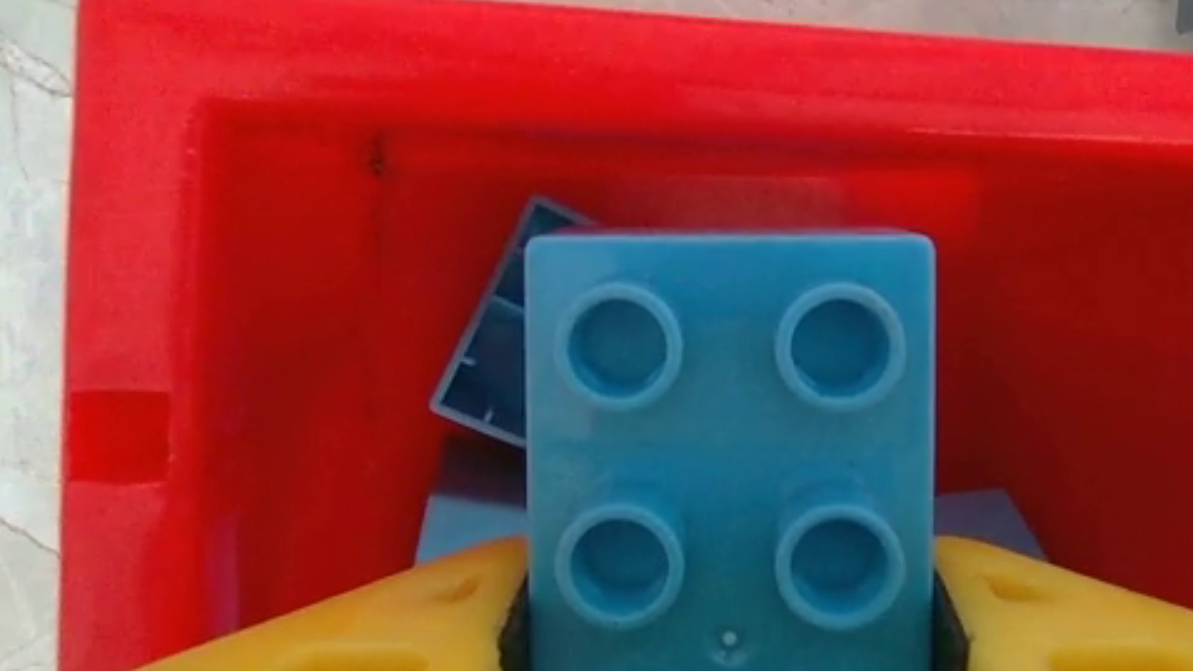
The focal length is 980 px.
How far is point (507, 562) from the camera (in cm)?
8.2
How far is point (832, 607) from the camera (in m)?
0.073
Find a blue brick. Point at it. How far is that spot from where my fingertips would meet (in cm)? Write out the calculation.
Where the fingertips would meet: at (732, 591), depth ≈ 9.3 cm
Blue brick: at (730, 390), depth ≈ 7.6 cm
Forward = object depth − fingertip depth = 7.6 − 9.3 = -1.7 cm
Right of the fingertips ≈ 0.0 cm
Down from the fingertips ≈ -2.2 cm
Total distance = √(forward² + right² + down²) = √((-1.7)² + 0.0² + (-2.2)²) = 2.8 cm
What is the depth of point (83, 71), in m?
0.071
